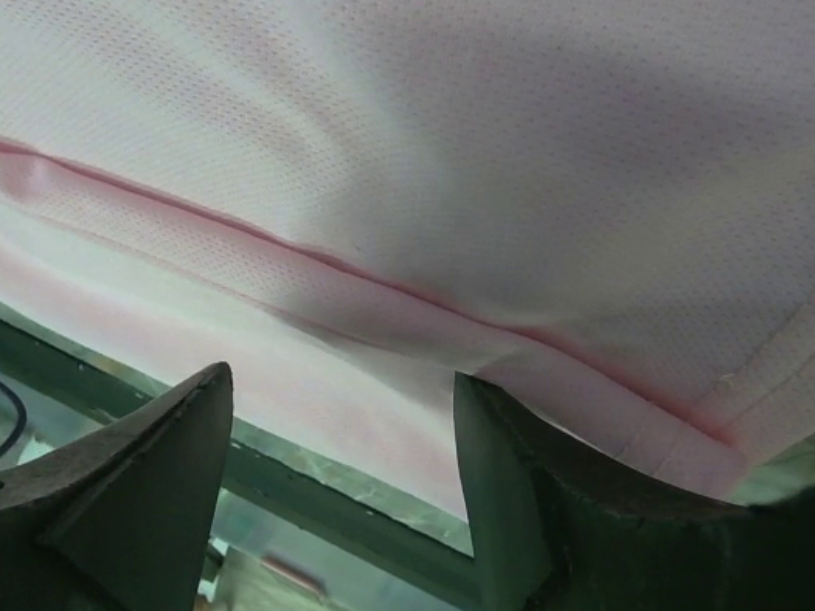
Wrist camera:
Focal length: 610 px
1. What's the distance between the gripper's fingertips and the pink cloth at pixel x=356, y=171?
5.8 centimetres
